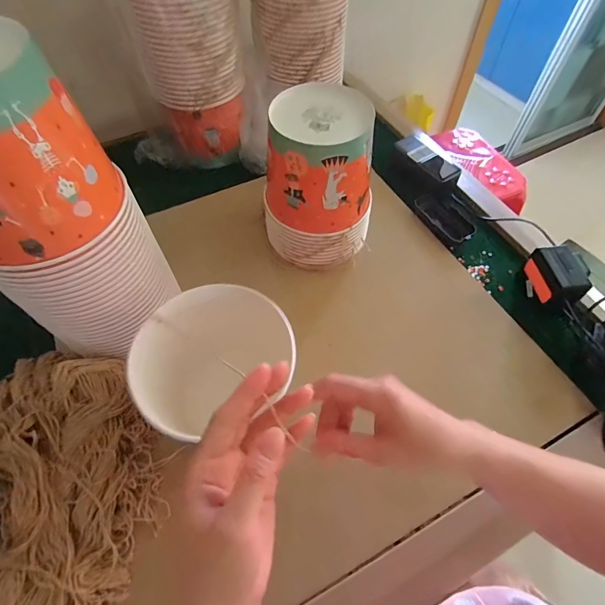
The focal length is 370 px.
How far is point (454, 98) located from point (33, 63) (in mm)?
1394

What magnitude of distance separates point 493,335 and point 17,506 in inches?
23.81

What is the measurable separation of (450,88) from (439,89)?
0.126 feet

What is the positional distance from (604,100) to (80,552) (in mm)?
2876

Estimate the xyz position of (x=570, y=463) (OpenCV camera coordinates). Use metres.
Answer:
(0.220, 0.133, 0.306)

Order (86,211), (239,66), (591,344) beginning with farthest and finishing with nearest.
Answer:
(239,66)
(591,344)
(86,211)

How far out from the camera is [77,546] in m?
0.37

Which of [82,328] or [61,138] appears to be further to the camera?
[82,328]

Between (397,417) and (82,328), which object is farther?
(82,328)

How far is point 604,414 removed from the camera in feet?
1.48

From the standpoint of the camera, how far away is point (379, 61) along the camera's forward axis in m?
1.34

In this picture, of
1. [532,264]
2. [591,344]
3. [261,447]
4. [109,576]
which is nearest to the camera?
[261,447]

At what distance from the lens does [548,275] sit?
1.695ft

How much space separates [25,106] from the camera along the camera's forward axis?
0.26 m

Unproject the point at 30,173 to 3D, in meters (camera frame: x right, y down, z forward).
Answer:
(-0.202, -0.096, 0.276)

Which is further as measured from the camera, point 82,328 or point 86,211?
point 82,328

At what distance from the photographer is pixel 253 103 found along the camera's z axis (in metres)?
0.67

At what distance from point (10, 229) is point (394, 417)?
33.0 cm

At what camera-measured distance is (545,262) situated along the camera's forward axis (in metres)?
0.52

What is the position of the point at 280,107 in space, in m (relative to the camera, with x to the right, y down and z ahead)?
(-0.028, -0.241, 0.460)

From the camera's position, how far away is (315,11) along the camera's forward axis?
0.59 metres

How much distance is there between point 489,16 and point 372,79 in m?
0.40

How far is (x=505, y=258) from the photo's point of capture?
59.7 cm
